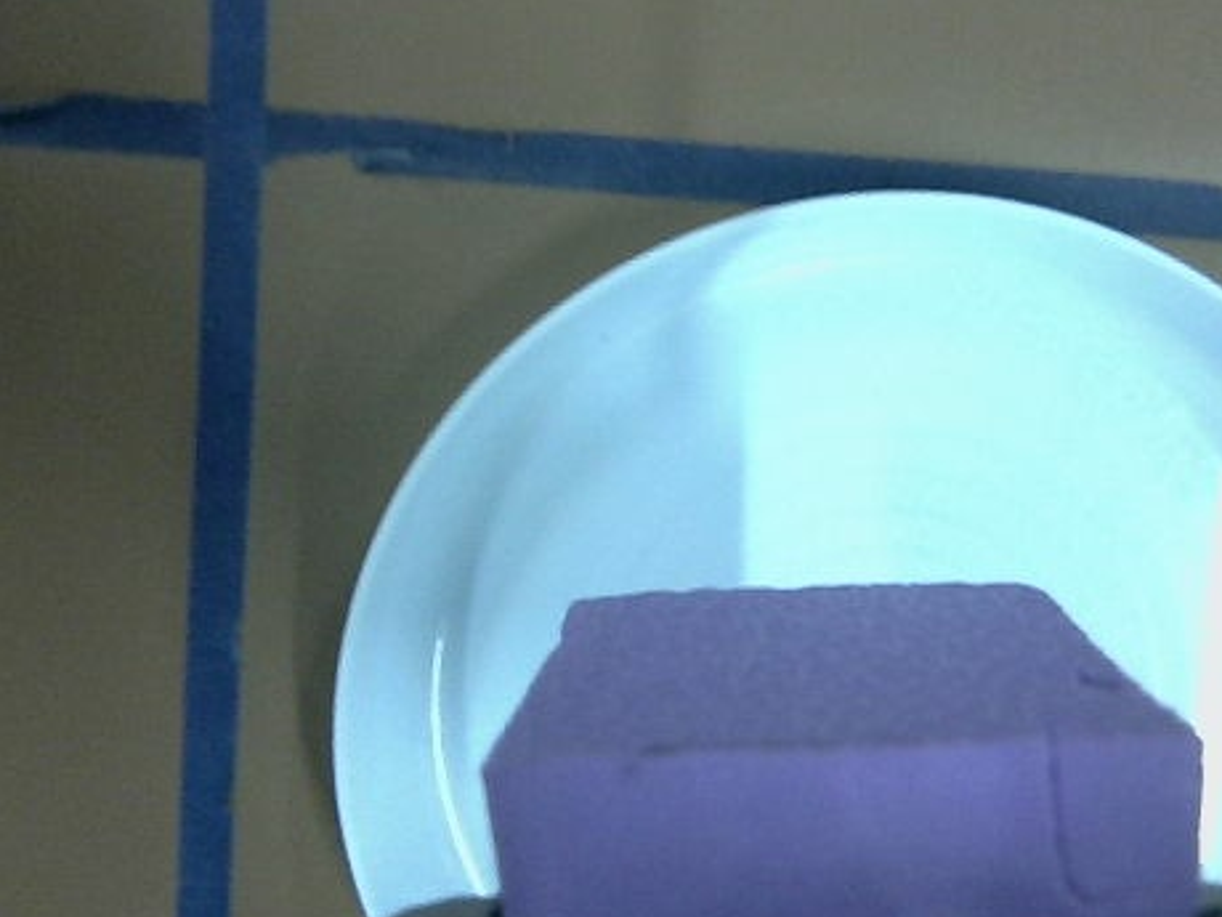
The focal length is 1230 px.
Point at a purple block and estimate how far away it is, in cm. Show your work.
Pixel: (814, 798)
Edges: (490, 798), (1196, 798)
Apparent span = 1196 - 490 = 706 px
True span ~ 6.3 cm
Distance = focal length * true span / apparent span = 1230 * 6.3 / 706 = 11.0 cm
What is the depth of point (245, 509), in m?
0.23
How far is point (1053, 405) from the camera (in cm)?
22.5
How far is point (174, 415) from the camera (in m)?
0.22
